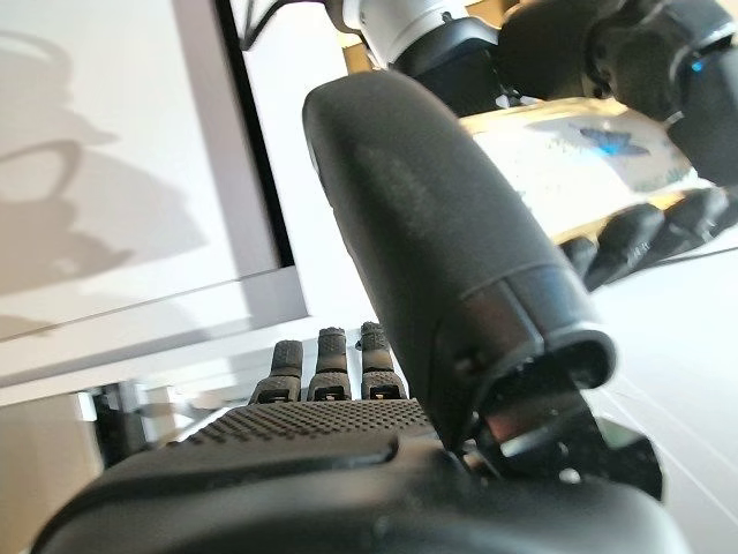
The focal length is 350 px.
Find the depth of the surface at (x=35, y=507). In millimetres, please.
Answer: It's 470 millimetres away.
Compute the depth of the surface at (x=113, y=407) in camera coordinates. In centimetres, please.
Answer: Roughly 43.6 centimetres from the viewpoint.
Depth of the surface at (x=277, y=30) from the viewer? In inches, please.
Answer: I'd say 12.8 inches.
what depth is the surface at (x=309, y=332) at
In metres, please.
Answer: 0.331 metres.
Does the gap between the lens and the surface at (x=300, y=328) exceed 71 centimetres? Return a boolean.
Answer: False
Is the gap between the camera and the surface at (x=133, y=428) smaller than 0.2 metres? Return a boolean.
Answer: False
